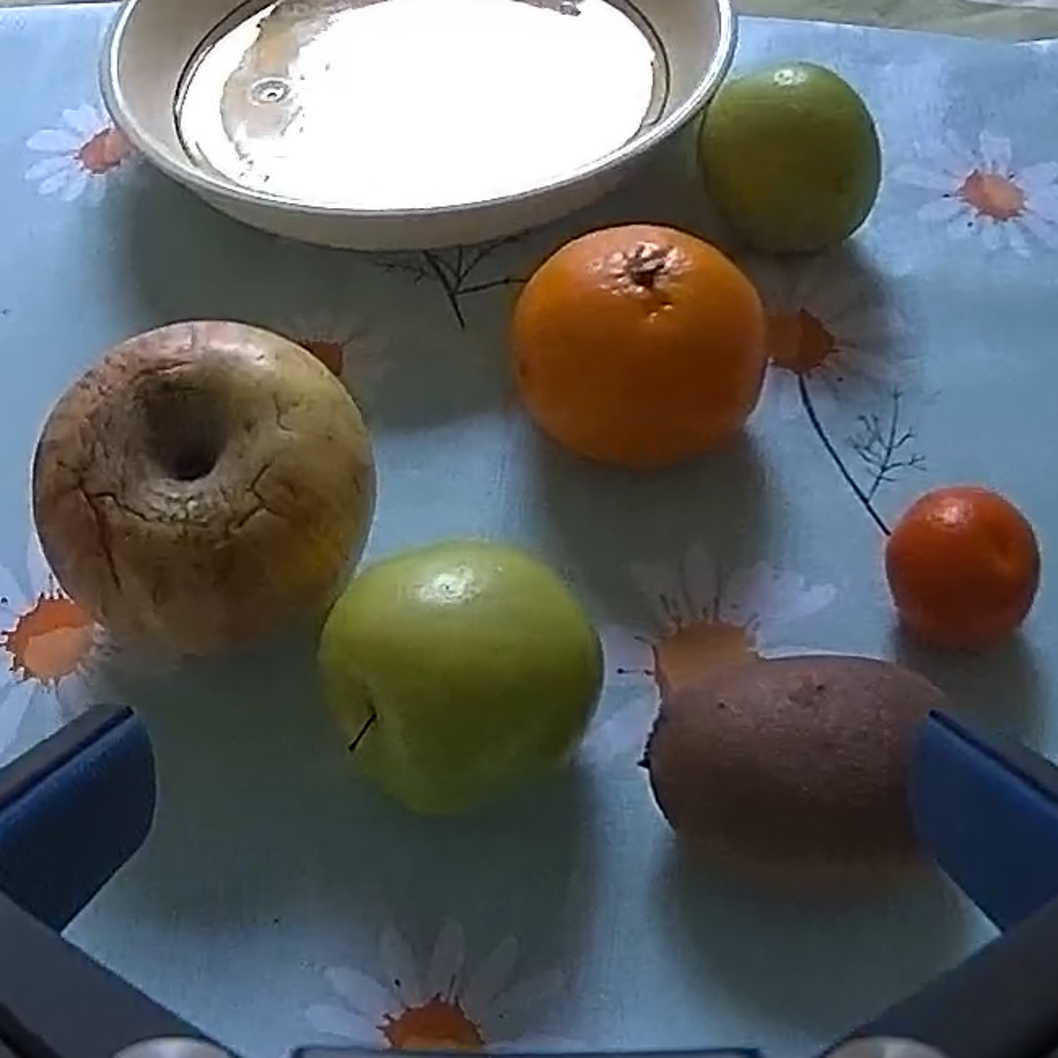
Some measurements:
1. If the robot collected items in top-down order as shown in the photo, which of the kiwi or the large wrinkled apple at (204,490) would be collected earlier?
the large wrinkled apple
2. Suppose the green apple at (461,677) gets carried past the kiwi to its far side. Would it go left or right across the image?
right
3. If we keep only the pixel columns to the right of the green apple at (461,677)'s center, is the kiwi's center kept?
yes
